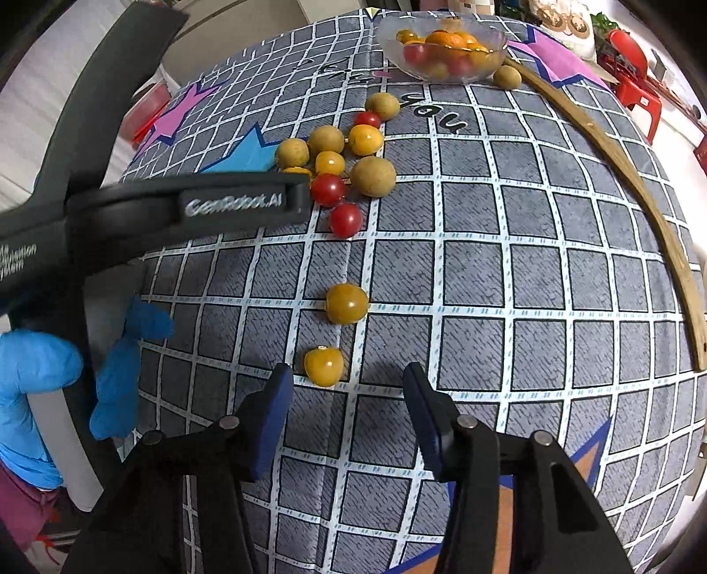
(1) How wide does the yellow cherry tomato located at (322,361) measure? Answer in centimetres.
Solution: Maybe 2.0 cm.
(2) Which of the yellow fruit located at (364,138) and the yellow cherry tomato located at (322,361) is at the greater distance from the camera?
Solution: I'd go with the yellow fruit.
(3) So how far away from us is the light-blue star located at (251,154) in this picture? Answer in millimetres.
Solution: Around 214 mm.
